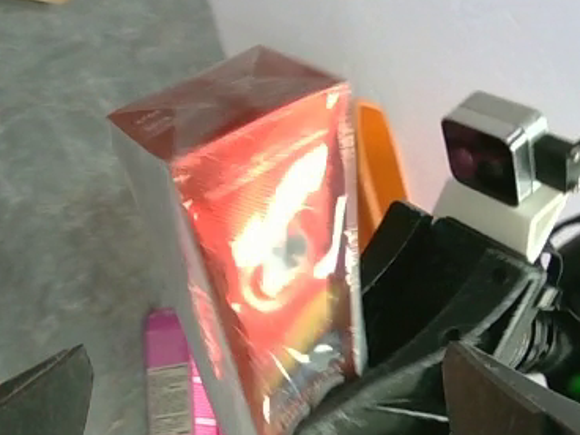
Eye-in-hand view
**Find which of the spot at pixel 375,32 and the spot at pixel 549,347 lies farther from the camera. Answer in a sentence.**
The spot at pixel 375,32 is the more distant one.

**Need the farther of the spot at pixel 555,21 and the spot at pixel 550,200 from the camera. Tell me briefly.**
Probably the spot at pixel 555,21.

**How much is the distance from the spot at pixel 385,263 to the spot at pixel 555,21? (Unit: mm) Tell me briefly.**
591 mm or so.

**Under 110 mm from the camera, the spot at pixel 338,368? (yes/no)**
no

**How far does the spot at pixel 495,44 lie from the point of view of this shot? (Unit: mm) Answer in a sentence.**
Its depth is about 778 mm.

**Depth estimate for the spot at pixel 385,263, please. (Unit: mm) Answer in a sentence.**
That's 292 mm.

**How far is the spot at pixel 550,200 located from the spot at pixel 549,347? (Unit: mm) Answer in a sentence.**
I'd say 91 mm.

